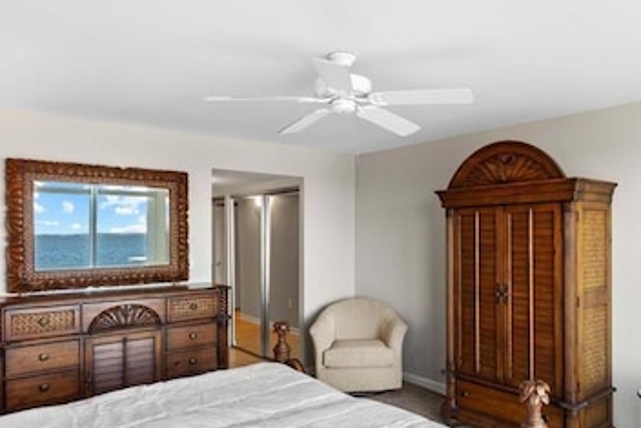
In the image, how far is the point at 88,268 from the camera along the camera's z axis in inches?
172

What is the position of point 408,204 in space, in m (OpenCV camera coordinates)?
(0.90, -0.08, 5.10)

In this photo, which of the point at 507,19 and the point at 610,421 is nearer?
the point at 507,19

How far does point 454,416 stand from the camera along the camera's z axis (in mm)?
3787

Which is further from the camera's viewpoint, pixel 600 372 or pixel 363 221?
pixel 363 221

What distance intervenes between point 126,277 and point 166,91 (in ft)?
5.56

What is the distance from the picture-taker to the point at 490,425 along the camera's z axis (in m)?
3.51

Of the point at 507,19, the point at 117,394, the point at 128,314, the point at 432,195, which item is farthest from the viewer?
the point at 432,195

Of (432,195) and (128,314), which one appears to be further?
(432,195)

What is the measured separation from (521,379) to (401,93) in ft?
7.24

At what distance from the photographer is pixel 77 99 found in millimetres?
3824

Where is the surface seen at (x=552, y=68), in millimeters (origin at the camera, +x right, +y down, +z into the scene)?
(1269, -790, 2732)

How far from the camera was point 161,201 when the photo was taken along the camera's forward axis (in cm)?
469

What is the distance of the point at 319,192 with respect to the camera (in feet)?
18.2

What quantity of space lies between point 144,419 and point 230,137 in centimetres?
306

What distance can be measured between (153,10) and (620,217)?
3.07 meters

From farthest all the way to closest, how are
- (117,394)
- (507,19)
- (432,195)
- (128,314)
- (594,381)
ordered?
1. (432,195)
2. (128,314)
3. (594,381)
4. (117,394)
5. (507,19)

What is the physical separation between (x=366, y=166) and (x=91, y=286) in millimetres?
2814

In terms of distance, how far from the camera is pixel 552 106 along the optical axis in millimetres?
3531

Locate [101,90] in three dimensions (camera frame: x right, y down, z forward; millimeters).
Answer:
(-1310, -744, 3571)

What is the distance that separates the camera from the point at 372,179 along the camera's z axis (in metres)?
5.55

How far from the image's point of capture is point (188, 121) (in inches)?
171

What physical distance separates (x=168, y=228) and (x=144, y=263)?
0.34 metres
